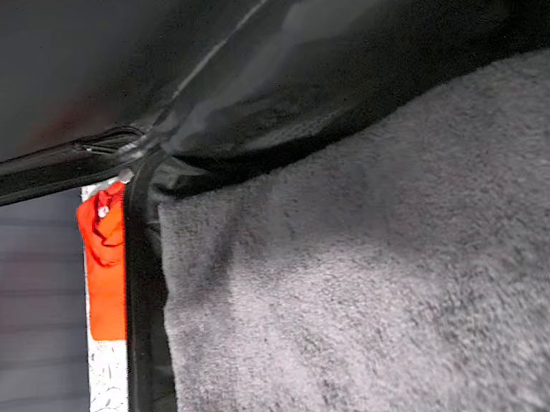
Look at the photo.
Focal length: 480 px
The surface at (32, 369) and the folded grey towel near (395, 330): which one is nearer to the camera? The folded grey towel near (395, 330)
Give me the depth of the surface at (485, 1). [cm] 24.5 centimeters
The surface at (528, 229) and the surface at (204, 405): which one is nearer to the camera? The surface at (528, 229)
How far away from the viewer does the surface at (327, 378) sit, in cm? 30.2 centimeters
